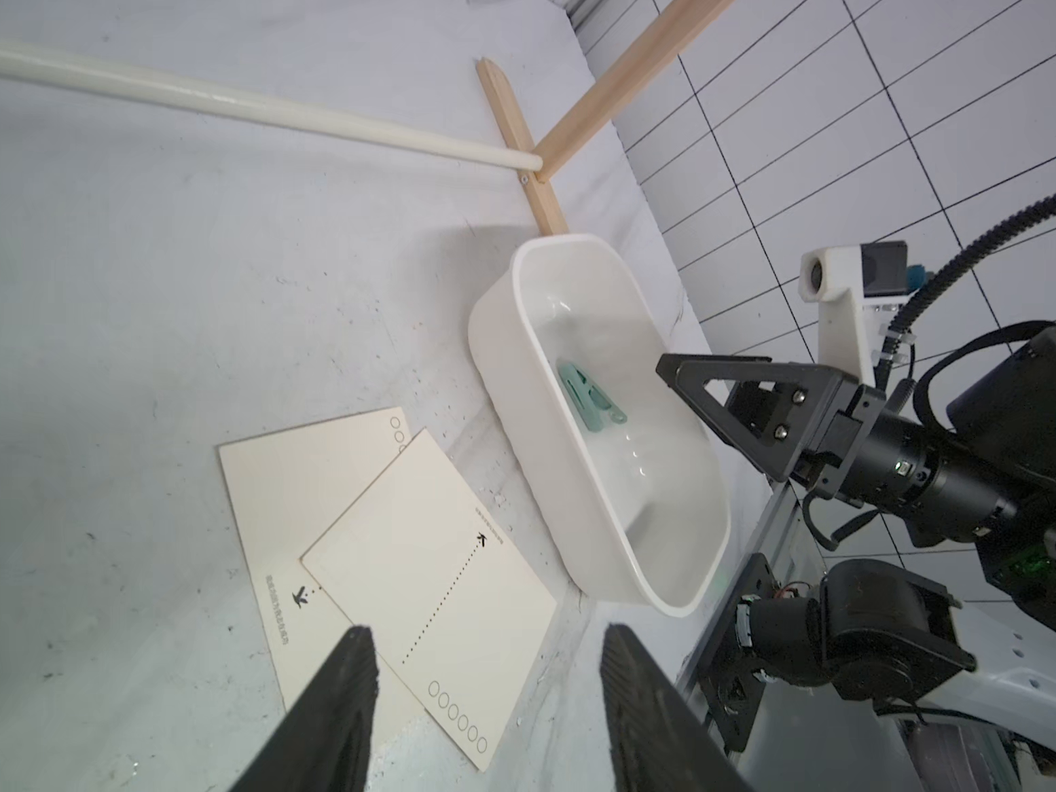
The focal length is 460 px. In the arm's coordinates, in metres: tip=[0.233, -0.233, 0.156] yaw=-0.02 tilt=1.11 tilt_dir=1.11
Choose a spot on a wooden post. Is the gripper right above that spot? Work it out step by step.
Wooden post: at (635, 68)
Spot straight below the gripper: (475, 643)
Offset right in the picture: about 0.157 m
Offset up in the picture: about 0.358 m
Picture right, in the arm's axes = (cos(yaw), sin(yaw)) = (cos(-0.02), sin(-0.02)) = (1.000, -0.020)
Picture up, in the arm's axes = (-sin(yaw), cos(yaw)) = (0.020, 1.000)
Move = offset right * picture right + offset up * picture up = 0.157 * (1.000, -0.020) + 0.358 * (0.020, 1.000) = (0.164, 0.355) m
Target = tip + move = (0.233, -0.233) + (0.164, 0.355) = (0.397, 0.122) m
Distance to move = sqrt(0.164^2 + 0.355^2) = 0.391 m
Lined up (within 0.02 m)? 0.391 >= 0.02, so no
